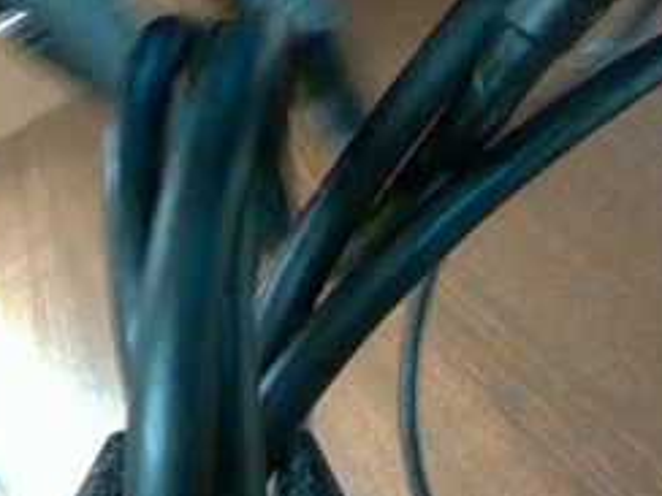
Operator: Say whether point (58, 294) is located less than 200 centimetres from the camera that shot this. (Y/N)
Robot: Y
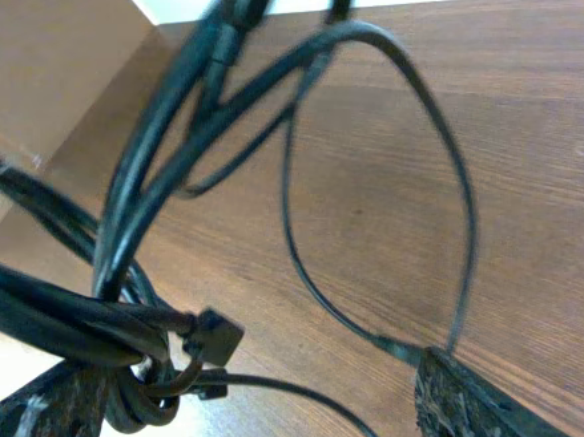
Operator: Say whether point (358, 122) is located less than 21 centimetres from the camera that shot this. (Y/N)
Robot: N
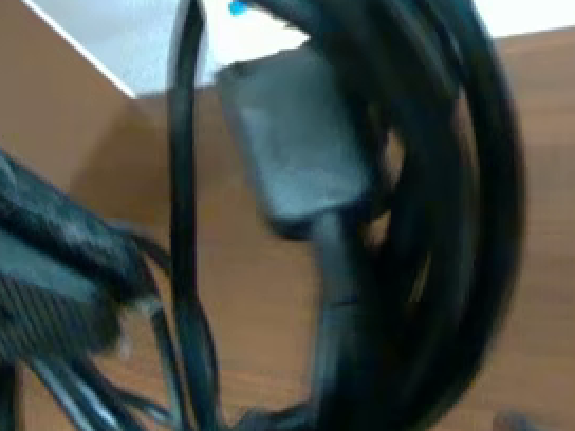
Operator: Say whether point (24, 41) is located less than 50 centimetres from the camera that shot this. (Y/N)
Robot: N
